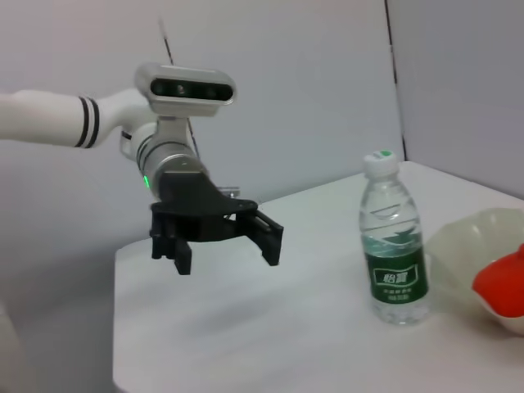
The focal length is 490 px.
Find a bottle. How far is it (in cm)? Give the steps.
Pixel: (390, 221)
Edge pixels: (380, 152), (403, 324)
Apparent size = √((403 - 380)² + (324 - 152)²) = 174 px
Real size ≈ 18.0 cm
Distance from the camera = focal length × real size / apparent size = 490 × 18.0 / 174 = 50.7 cm
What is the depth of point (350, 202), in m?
0.85
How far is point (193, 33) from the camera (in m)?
0.84
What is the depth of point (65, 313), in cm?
89.5
